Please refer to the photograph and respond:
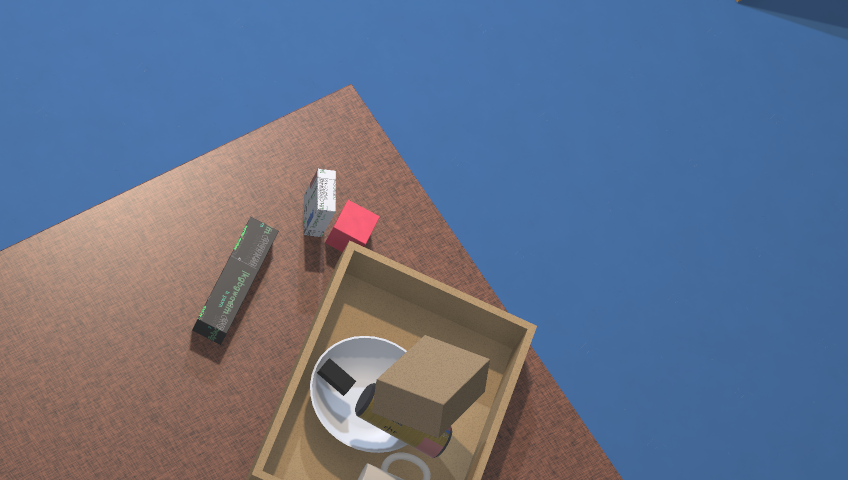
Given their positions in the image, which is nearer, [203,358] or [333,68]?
[203,358]

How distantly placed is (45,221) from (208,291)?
3.581 feet

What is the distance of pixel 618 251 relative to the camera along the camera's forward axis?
16.982 feet

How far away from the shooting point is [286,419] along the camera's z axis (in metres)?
3.79

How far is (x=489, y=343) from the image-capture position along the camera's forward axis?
3.93 m

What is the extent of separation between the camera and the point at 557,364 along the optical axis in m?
5.03

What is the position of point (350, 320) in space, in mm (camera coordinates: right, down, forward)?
(-107, 117, 3886)

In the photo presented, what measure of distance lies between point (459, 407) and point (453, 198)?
1.44 meters

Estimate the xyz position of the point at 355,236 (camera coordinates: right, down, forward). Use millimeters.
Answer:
(-100, -5, 3892)

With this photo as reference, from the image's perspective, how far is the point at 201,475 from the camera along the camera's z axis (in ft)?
12.20

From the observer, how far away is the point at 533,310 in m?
5.07

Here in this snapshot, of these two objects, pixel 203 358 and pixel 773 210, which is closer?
pixel 203 358

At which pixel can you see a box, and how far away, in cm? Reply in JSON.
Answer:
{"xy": [430, 386], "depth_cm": 369.0}

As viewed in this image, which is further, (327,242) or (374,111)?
(374,111)

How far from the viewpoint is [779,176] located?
535.8cm

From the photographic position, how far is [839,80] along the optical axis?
216.75 inches

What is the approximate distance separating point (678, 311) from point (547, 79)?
54.0 centimetres

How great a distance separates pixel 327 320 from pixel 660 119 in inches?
64.02
